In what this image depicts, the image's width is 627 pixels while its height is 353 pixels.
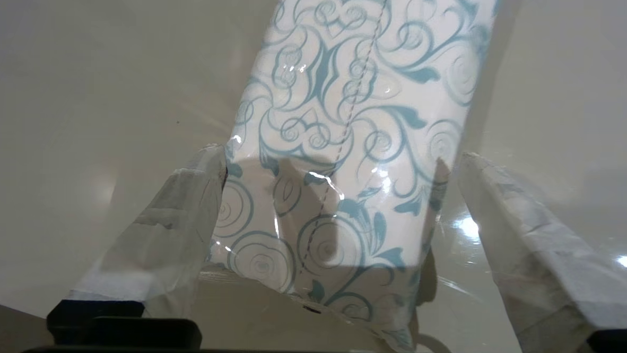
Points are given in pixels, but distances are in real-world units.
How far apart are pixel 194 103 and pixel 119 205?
2.90 inches

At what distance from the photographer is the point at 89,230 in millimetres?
200

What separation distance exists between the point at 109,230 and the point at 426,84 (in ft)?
0.613

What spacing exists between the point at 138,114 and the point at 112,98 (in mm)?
21

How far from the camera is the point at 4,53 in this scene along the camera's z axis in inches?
8.72

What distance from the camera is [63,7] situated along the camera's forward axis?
8.58 inches

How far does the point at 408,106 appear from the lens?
0.465 feet

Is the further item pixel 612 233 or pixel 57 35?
pixel 57 35

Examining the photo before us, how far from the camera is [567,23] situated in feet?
0.558

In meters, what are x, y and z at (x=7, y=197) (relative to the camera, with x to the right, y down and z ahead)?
(-0.190, 0.013, 0.211)

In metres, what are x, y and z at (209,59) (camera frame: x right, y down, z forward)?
(-0.060, -0.068, 0.199)

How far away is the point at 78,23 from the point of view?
0.706ft

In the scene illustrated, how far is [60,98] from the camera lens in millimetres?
212

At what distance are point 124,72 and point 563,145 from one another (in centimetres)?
24.3

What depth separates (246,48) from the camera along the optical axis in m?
0.196

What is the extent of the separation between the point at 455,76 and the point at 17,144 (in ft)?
0.837

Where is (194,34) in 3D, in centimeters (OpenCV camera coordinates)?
(-7.0, -8.3, 20.2)

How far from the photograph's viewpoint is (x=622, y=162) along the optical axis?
0.161 m

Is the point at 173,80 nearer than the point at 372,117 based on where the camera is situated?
No

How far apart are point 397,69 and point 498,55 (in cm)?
6.9

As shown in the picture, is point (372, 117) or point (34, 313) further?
point (34, 313)
